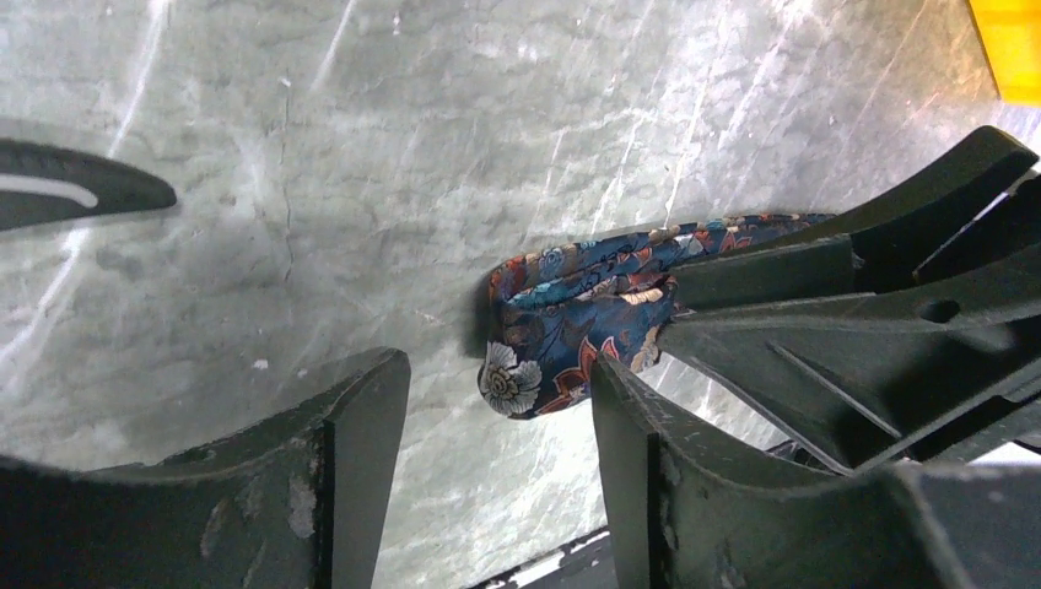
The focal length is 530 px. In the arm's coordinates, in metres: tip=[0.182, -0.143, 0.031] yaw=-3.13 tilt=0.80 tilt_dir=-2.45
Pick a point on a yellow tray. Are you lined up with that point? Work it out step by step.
Yellow tray: pixel (999, 36)
Going straight down, the gripper lands at: (497, 359)
Error right in the image ~ 0.406 m
Error up in the image ~ 0.095 m
Image right, in the arm's axes = (cos(yaw), sin(yaw)) = (cos(-3.13), sin(-3.13)) = (-1.000, -0.012)
Image up, in the arm's axes = (-sin(yaw), cos(yaw)) = (0.012, -1.000)
Move = error right * image right + error up * image up = 0.406 * (-1.000, -0.012) + 0.095 * (0.012, -1.000) = (-0.405, -0.100) m
New position = tip + move = (0.182, -0.143) + (-0.405, -0.100) = (-0.223, -0.243) m
Length of the move = sqrt((-0.405)**2 + (-0.100)**2) = 0.417 m
Lined up (within 0.02 m)? 0.417 >= 0.02, so no
